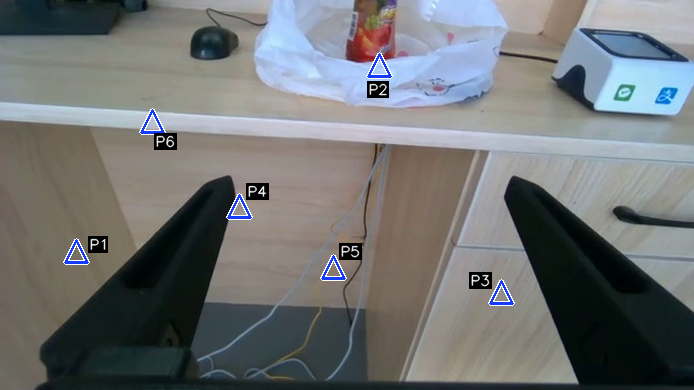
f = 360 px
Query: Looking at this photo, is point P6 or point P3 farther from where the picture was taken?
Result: point P3
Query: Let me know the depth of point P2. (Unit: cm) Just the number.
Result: 32.1
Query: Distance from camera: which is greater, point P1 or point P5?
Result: point P5
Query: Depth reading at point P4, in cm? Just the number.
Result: 98.5
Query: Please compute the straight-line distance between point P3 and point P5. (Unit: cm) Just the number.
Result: 67.7
